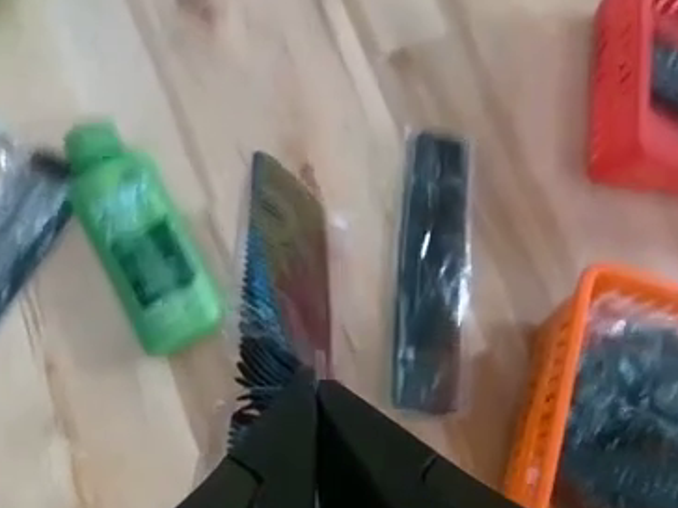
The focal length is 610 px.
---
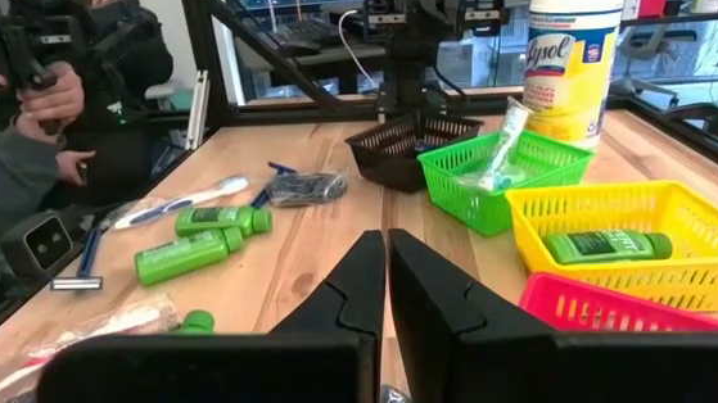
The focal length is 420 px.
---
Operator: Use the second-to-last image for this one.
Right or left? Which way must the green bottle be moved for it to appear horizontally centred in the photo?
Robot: right
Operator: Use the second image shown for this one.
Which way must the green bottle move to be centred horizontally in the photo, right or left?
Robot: right
